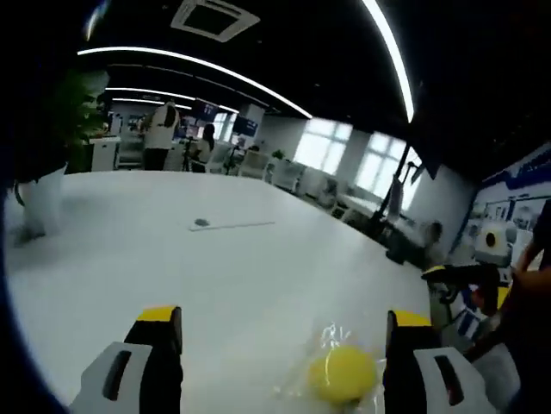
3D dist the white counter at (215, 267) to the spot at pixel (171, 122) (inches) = 95.6
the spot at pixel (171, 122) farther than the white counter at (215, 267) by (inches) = 57.1
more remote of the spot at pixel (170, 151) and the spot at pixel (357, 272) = spot at pixel (170, 151)
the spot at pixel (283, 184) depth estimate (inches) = 136.5
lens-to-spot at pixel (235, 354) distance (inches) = 6.7
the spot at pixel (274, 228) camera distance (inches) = 21.8
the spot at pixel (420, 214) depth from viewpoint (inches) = 129.4
